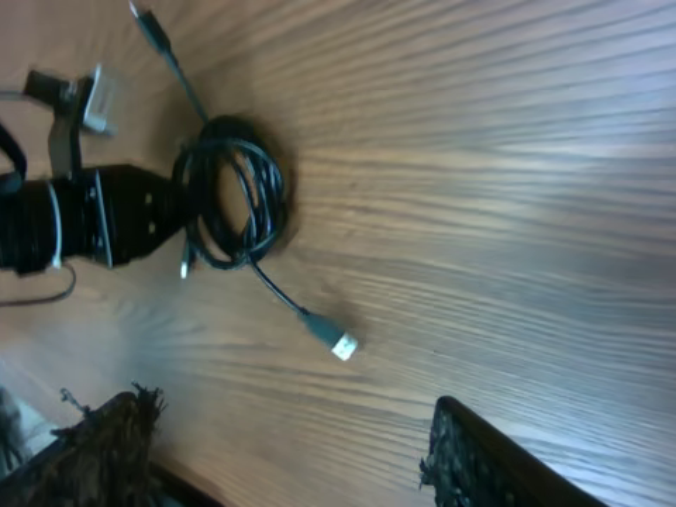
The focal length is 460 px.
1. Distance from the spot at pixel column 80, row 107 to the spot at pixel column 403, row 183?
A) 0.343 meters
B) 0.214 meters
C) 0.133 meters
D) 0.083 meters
B
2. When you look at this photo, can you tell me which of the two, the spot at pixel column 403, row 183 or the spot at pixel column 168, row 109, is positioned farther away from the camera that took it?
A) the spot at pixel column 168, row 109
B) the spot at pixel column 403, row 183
A
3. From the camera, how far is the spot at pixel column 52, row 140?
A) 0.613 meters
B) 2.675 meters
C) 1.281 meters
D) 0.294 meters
D
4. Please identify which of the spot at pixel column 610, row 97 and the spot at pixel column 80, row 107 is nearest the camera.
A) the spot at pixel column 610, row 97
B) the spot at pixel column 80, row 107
A
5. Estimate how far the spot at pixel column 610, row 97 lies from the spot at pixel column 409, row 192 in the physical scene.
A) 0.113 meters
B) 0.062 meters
A
